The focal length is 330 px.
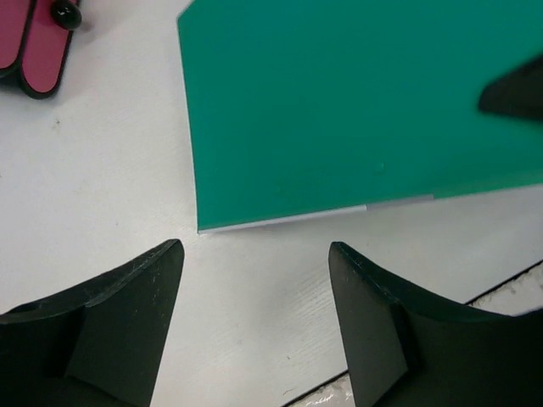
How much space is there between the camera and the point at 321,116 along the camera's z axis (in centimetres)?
23.1

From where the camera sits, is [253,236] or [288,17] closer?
[288,17]

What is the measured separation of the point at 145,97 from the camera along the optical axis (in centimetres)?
38.9

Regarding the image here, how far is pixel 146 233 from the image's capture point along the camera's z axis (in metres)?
0.38

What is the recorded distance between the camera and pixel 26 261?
38.6 cm

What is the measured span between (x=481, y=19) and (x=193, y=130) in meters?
0.25

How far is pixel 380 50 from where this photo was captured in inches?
7.88

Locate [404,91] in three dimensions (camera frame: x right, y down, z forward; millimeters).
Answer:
(79, -68, 191)

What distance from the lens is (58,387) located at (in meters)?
0.07

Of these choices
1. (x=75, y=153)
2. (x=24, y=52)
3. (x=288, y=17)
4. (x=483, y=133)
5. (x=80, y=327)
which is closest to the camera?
(x=80, y=327)

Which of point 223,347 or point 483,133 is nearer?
point 483,133

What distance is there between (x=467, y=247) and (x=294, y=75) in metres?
0.27

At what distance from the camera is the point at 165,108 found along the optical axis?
387mm

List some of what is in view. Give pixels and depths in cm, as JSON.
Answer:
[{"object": "folder", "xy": [356, 110], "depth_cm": 21.2}]

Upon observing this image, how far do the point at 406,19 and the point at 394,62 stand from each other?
0.02 meters

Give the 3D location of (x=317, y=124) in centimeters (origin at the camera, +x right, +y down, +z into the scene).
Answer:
(3.5, -5.9, 23.3)

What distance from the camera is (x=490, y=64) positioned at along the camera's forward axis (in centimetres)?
16.1

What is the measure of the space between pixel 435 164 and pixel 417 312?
0.444 ft
